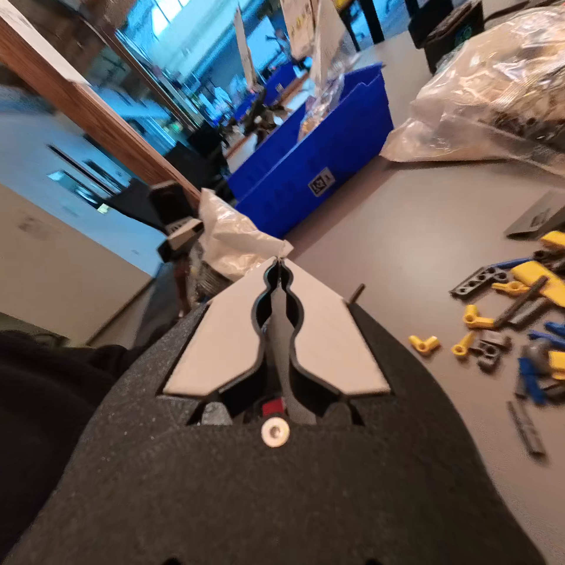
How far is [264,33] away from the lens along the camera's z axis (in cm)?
461.1

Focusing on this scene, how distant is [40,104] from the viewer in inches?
167.07

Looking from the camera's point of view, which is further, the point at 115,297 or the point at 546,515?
the point at 115,297

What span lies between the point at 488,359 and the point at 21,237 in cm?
481.1

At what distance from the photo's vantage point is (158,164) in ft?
5.08

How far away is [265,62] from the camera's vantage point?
189.82 inches

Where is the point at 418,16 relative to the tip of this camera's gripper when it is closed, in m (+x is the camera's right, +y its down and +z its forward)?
(0.223, -0.422, 0.237)

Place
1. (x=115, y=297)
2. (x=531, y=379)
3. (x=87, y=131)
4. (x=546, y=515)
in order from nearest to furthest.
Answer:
(x=546, y=515), (x=531, y=379), (x=87, y=131), (x=115, y=297)

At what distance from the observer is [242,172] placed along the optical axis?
532 millimetres

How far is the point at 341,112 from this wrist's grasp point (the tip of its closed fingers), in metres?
0.30

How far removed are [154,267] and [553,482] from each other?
15.680 feet

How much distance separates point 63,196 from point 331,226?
481.1 centimetres

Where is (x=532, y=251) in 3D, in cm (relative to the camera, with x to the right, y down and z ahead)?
(18.4, -2.3, 17.5)

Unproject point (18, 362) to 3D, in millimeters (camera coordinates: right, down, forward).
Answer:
(-352, 106, 316)

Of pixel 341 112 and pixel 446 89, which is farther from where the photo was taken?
pixel 341 112

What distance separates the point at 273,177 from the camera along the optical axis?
356mm

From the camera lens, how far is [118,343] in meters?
3.30

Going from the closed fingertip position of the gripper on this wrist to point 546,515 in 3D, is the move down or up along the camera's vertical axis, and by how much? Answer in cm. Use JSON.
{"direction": "down", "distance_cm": 12.3}

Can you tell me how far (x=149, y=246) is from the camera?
4524 millimetres

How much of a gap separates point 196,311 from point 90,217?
4827mm

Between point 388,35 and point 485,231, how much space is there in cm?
508.6

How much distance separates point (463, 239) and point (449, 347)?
104 mm

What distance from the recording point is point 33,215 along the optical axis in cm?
312.9

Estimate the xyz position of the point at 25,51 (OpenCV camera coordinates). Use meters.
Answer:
(-1.261, -1.136, 1.164)

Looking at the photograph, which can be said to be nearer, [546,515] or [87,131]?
[546,515]

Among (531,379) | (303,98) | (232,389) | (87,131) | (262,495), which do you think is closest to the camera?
(262,495)

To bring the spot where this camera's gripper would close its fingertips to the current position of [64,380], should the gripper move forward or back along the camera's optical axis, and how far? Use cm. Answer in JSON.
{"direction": "forward", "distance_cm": 18.2}
